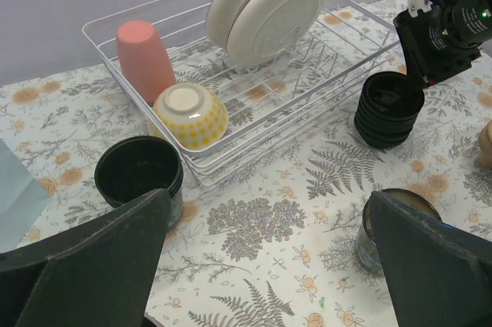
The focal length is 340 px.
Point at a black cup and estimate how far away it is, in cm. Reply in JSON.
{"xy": [142, 163], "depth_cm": 40.1}
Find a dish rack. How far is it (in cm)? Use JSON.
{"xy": [273, 98], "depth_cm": 59.6}
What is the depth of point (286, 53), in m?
0.672
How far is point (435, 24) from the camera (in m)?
0.381
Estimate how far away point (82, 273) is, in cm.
8.2
